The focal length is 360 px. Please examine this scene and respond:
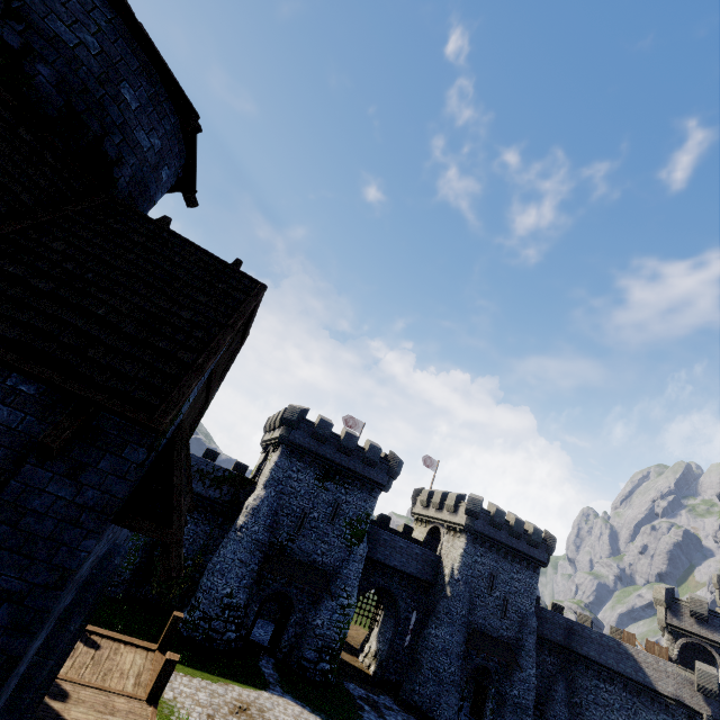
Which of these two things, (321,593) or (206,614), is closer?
(206,614)

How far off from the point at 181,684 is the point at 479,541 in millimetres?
26638

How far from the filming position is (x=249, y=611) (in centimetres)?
2605

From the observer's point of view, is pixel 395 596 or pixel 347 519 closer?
pixel 347 519

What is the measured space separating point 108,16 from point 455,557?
39.9 metres

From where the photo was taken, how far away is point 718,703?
1194 inches

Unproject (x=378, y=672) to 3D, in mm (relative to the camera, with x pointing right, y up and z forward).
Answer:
(1635, -27506, 31719)

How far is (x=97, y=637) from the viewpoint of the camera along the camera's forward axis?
1126 cm

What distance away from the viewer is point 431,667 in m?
29.9

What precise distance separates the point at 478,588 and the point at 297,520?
18826mm

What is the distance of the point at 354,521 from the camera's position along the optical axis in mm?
30641

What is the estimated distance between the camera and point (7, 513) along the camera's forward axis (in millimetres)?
3551

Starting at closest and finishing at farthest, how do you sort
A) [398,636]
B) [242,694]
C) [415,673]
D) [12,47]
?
[12,47] < [242,694] < [415,673] < [398,636]

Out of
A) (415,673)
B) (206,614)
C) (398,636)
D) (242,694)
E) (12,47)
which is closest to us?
(12,47)

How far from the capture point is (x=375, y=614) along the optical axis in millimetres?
36281

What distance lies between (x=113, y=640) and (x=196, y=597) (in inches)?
636

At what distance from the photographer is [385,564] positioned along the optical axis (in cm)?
3350

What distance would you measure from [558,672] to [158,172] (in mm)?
51307

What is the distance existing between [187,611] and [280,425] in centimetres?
1444

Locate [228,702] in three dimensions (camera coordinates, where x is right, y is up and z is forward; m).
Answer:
(-6.62, -17.31, 18.19)

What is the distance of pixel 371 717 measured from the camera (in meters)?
23.9

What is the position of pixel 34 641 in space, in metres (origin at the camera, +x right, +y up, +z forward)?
(-3.23, -2.80, 3.57)

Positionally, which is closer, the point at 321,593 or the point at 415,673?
the point at 321,593
